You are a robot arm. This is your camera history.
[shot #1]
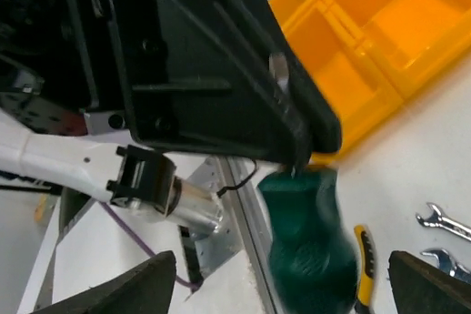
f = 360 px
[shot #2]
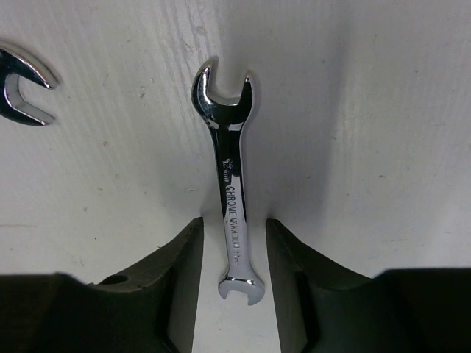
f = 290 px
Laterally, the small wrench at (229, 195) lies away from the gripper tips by 0.2 centimeters left.
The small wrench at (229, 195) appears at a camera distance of 13.6 centimeters.
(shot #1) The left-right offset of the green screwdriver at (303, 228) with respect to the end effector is 0.9 centimeters right.
